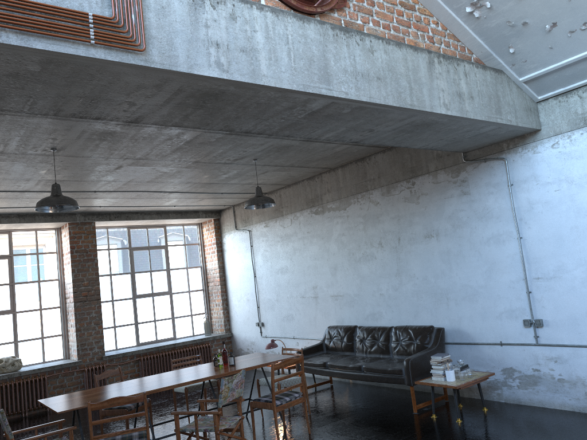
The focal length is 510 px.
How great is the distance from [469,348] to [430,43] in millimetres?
4245

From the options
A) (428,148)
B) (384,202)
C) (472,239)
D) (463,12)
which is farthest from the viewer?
(384,202)

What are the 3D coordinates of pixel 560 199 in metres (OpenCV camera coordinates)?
(3.23, -0.25, 6.14)

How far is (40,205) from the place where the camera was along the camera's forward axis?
19.6 ft

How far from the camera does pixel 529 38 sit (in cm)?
548

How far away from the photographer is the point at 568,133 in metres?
6.05

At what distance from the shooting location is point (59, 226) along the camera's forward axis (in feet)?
36.4

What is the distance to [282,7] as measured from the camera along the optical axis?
419 cm

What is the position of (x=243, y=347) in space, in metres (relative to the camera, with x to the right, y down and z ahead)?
(-1.18, 3.04, 12.12)

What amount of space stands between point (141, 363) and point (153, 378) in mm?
4792

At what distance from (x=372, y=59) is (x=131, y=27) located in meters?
2.24

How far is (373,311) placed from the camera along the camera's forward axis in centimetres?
868

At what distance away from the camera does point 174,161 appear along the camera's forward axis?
7.54 m

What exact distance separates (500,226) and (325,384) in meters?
4.38

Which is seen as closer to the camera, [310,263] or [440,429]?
[440,429]

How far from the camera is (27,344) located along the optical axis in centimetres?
1063

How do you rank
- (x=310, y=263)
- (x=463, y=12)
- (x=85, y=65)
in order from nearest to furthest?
(x=85, y=65), (x=463, y=12), (x=310, y=263)

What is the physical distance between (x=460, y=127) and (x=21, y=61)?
442 cm

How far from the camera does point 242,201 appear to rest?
39.3 feet

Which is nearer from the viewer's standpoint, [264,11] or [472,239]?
[264,11]

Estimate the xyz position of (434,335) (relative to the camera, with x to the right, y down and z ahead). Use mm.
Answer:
(2040, 1675, 7370)

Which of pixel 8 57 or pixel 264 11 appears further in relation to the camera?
pixel 264 11

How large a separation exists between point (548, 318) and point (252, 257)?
6.79m
